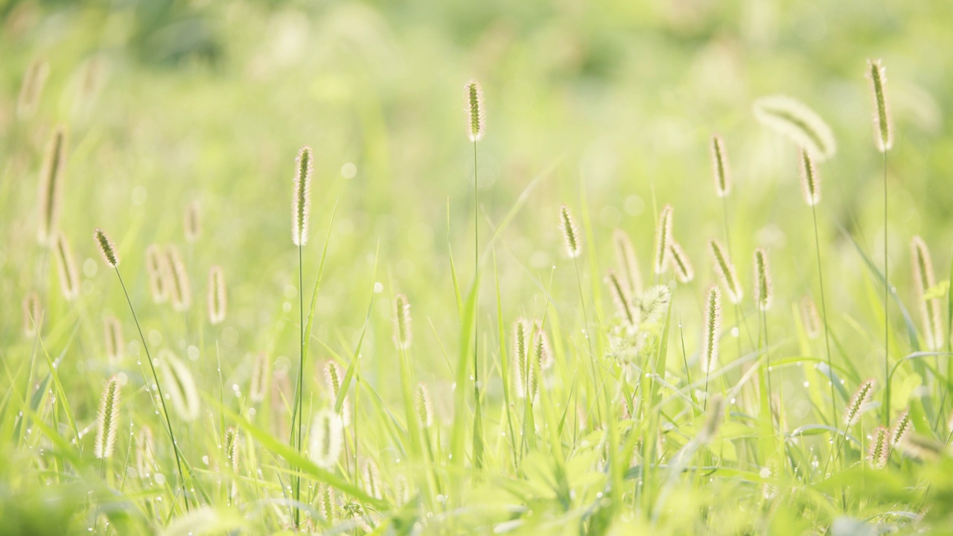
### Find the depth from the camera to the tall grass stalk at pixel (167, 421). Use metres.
0.65m

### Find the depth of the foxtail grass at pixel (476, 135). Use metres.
0.67m

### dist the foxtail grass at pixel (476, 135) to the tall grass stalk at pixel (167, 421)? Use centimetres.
27cm

